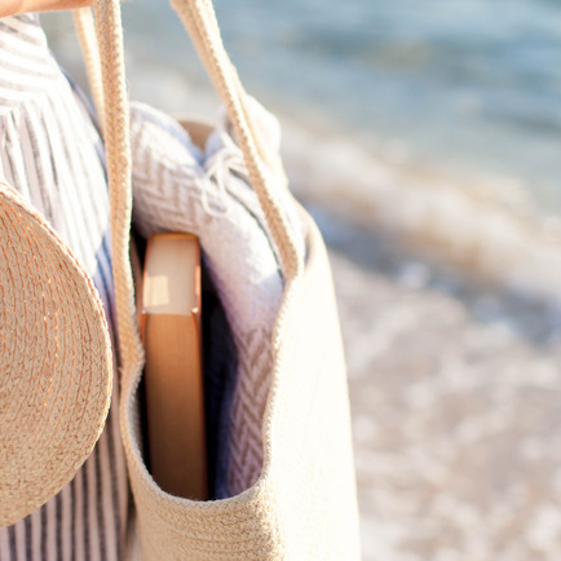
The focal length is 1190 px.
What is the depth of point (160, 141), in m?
0.858
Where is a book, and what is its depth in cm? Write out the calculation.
Pixel: (173, 363)
Edge pixels: (168, 234), (181, 495)
Apparent span = √((181 − 168)² + (495 − 234)²) = 261 px
True span ≈ 17.0 cm
Distance from the camera = focal length × true span ÷ apparent span = 1190 × 17.0 ÷ 261 = 77.5 cm
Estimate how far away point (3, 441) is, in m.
0.706
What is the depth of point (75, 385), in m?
0.666
